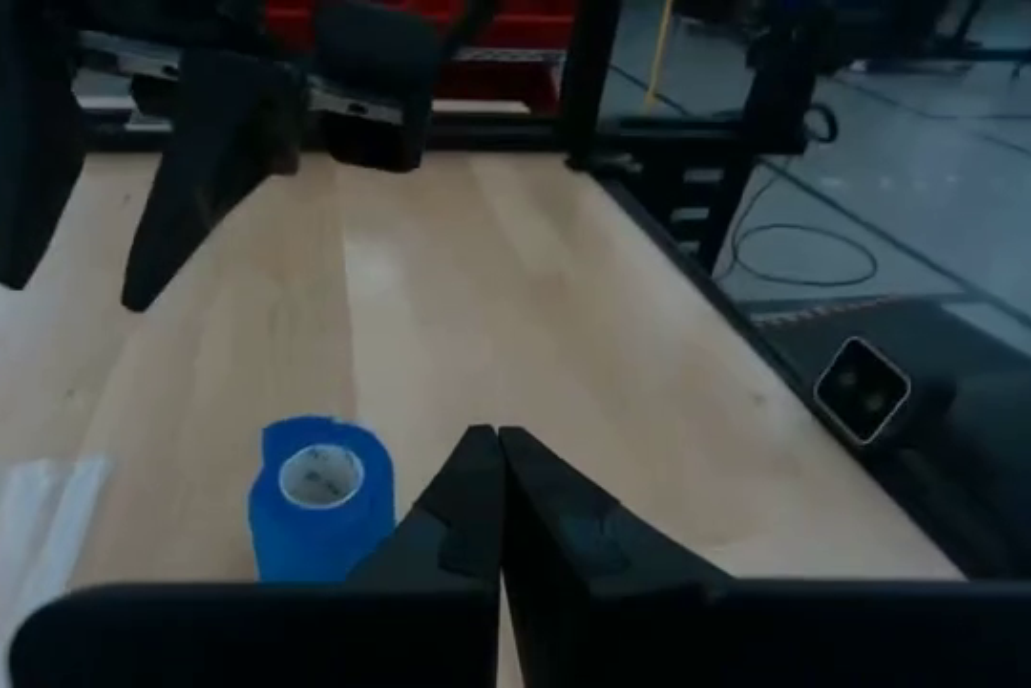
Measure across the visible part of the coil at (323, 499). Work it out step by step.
Real size ≈ 4.9 cm
Opposite edges: (249, 499), (392, 499)
Size in the image = 392 − 249 = 143 px
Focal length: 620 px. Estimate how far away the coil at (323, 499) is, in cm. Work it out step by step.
Distance from the camera = focal length × real size / size in the image = 620 × 4.9 / 143 = 21.2 cm
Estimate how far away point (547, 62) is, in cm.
189.3
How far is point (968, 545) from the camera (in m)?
0.270
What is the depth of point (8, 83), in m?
0.170
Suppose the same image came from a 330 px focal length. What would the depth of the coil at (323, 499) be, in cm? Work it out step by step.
Distance from the camera = focal length × real size / size in the image = 330 × 4.9 / 143 = 11.3 cm
